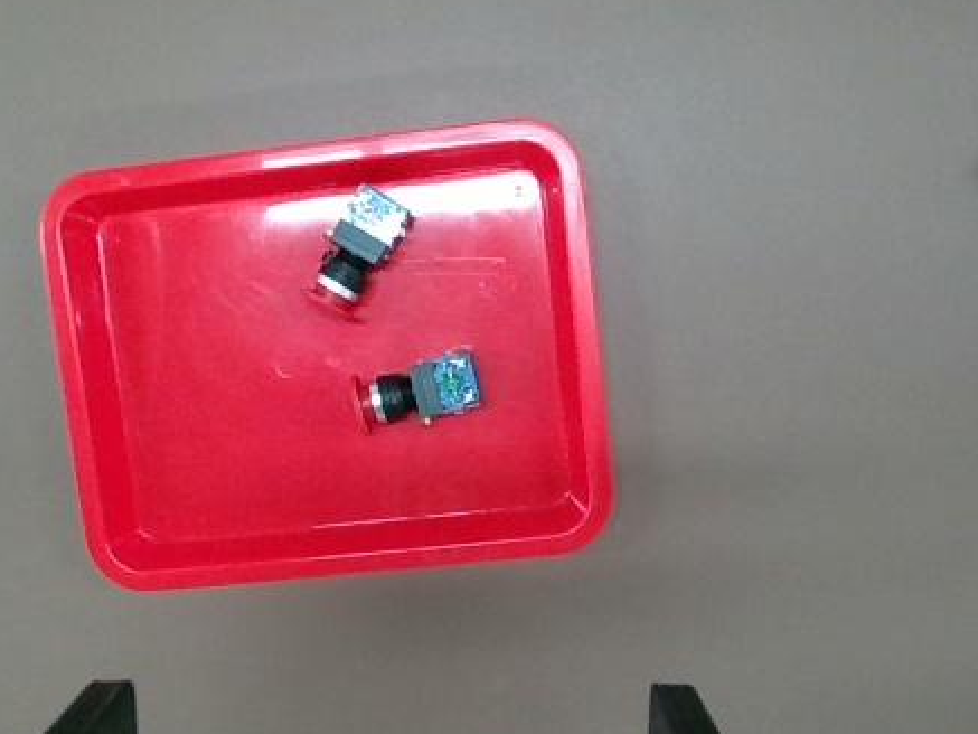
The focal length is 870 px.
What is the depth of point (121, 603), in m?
0.576
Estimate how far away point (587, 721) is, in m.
0.570
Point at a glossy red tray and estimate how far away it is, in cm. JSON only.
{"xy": [121, 500], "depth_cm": 55.5}
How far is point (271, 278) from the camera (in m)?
0.549
